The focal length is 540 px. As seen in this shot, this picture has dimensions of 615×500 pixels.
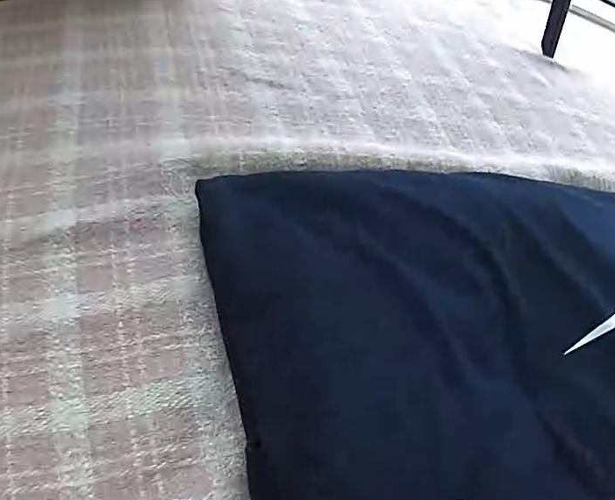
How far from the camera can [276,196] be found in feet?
0.892

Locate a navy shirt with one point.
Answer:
(468,374)

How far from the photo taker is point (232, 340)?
0.227 meters

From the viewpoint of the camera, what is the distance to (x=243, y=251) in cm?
24.8

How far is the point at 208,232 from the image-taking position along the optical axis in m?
0.256

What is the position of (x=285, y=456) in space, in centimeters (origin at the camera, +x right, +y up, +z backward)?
(-0.9, -7.8, -19.5)

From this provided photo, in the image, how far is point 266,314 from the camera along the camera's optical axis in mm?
231

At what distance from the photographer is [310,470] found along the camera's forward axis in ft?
0.630

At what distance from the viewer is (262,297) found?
0.235m

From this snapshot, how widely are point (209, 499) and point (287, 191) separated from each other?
0.154 metres

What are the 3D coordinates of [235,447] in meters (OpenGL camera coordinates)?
(-0.029, -0.078, -0.204)

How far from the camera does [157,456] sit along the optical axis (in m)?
0.195
